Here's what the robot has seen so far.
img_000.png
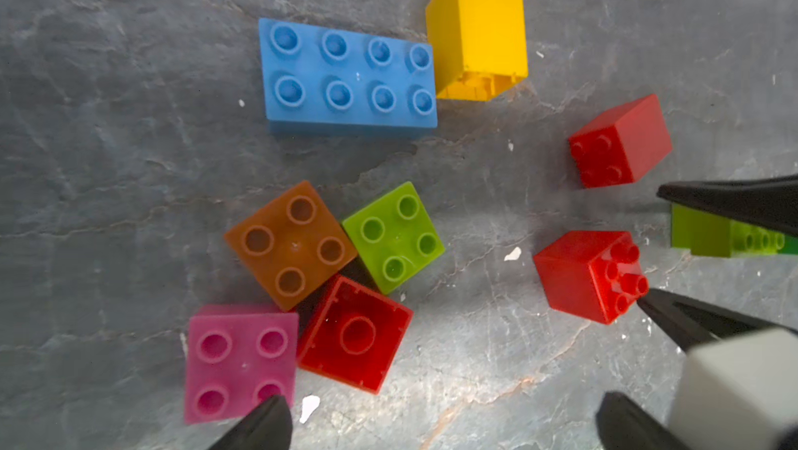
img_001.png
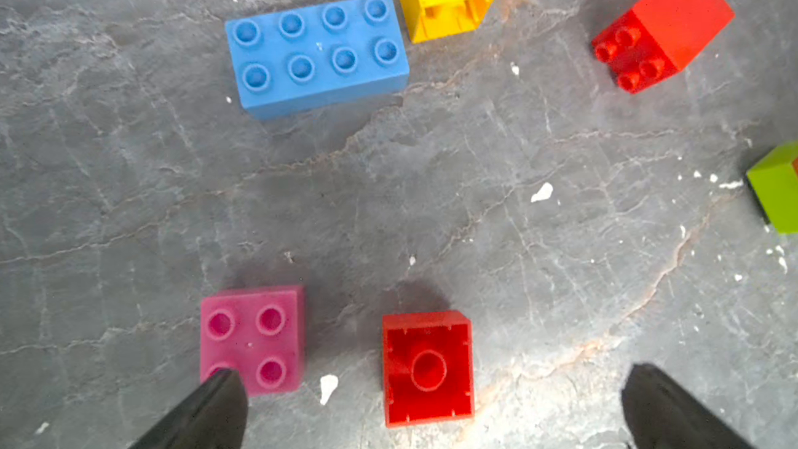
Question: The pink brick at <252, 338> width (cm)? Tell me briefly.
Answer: Maybe 3.4 centimetres.

